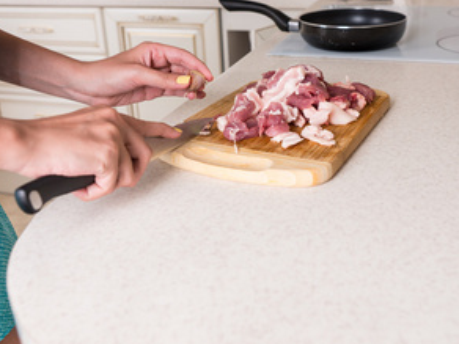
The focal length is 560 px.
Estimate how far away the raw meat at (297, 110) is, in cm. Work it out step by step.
Edges: (228, 111), (373, 101)
Physical size ≈ 19.1 cm
Size in the image = √((373 − 228)² + (111 − 101)²) = 145 px
Distance from the camera = focal length × physical size / size in the image = 560 × 19.1 / 145 = 73.8 cm
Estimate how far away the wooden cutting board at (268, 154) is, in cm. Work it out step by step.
Edges: (160, 158), (390, 100)
Physical size ≈ 27.4 cm
Size in the image = √((390 − 160)² + (158 − 100)²) = 237 px
Distance from the camera = focal length × physical size / size in the image = 560 × 27.4 / 237 = 64.7 cm
